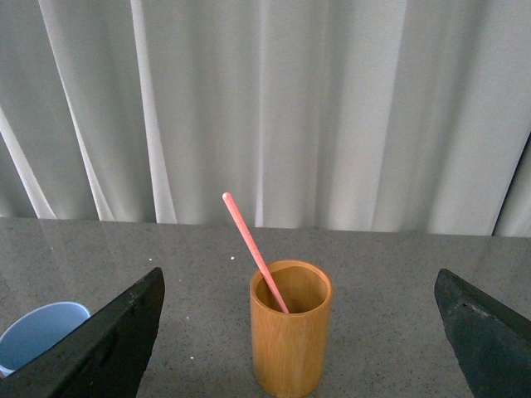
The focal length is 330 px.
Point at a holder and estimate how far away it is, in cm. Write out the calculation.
Location: (289, 332)
Opposite edges: (251, 328), (327, 328)
Size in the image = 327 - 251 = 76 px
Physical size: about 7.4 cm
Depth = focal length * physical size / size in the image = 330 * 7.4 / 76 = 32.1 cm
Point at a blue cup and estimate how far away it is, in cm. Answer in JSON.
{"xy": [36, 336], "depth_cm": 33.1}
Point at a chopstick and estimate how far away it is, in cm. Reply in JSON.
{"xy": [254, 249], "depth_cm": 33.3}
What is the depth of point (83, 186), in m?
0.664
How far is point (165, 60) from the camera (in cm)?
49.1
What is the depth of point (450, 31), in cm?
47.7
